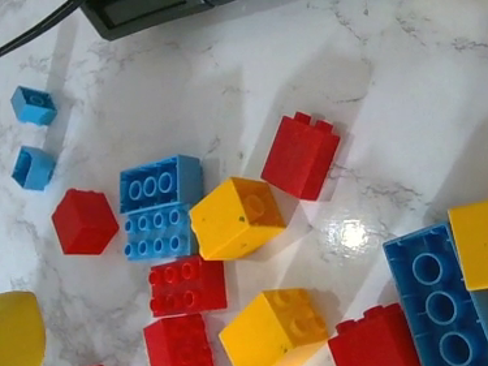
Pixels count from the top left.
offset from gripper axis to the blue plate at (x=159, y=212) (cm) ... 7.1 to the left, 11.7 down
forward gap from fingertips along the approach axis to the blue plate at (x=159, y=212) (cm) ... 20.5
